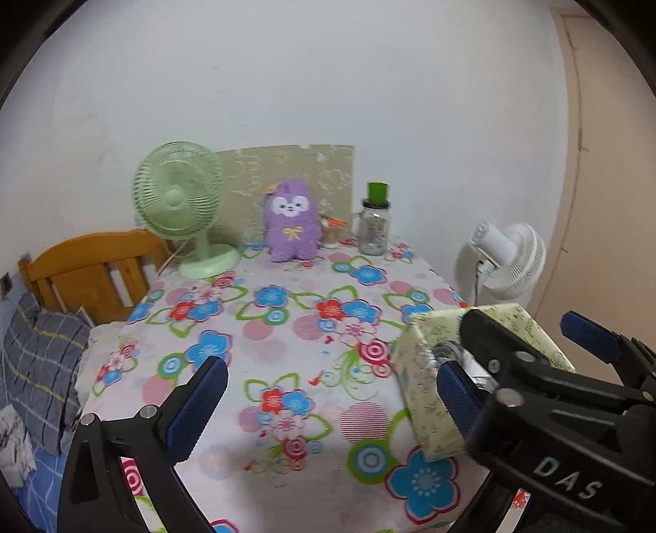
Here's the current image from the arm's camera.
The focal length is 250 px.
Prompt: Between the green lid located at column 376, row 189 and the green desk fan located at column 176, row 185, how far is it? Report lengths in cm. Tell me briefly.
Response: Approximately 45.2 cm.

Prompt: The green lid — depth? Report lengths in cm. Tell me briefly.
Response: Roughly 57.8 cm.

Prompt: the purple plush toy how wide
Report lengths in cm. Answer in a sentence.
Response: It's about 13.1 cm across.

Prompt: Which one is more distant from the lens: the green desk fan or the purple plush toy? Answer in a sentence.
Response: I'd go with the purple plush toy.

